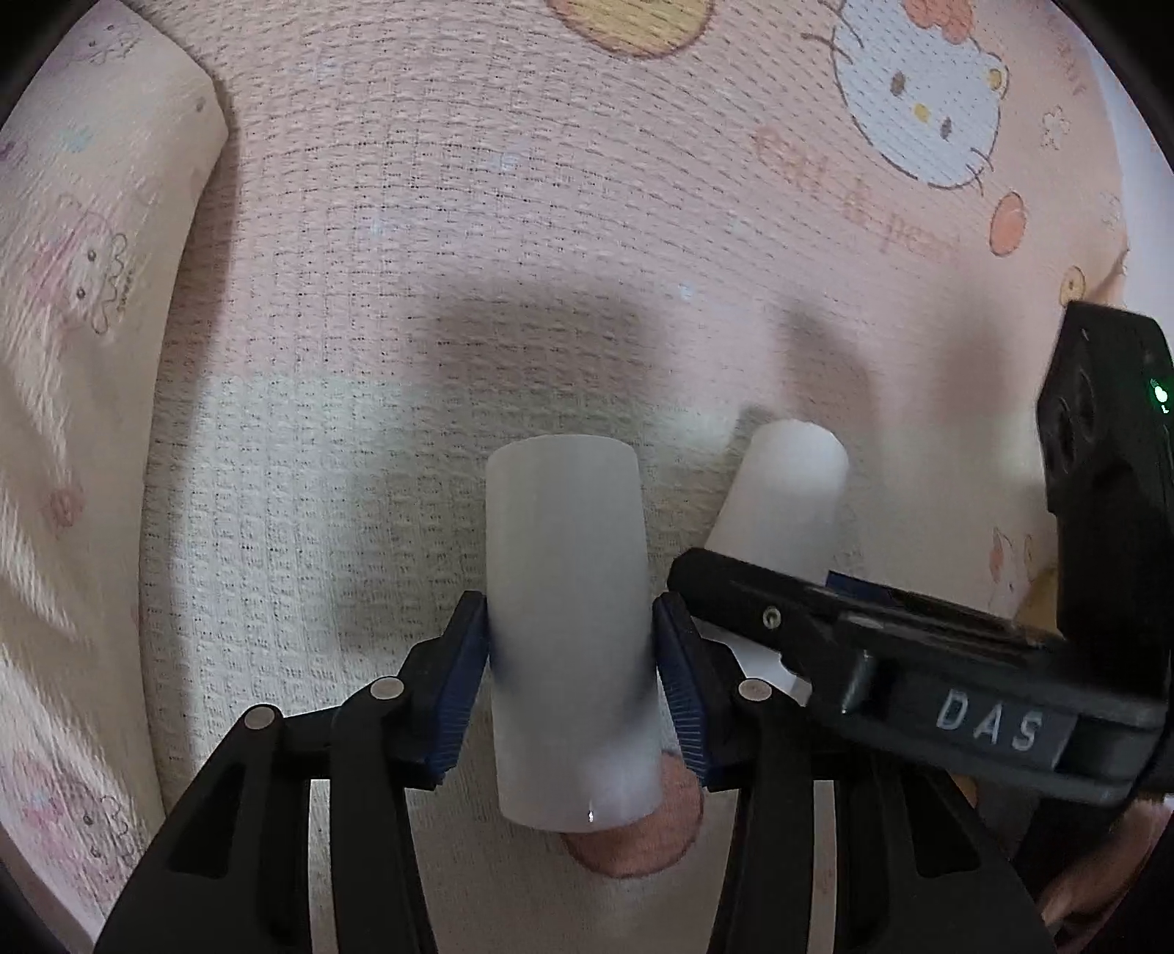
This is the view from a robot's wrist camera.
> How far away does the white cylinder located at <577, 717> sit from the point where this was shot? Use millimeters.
Roughly 92 millimeters from the viewpoint.
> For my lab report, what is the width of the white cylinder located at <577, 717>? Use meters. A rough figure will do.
Close to 0.04 meters.
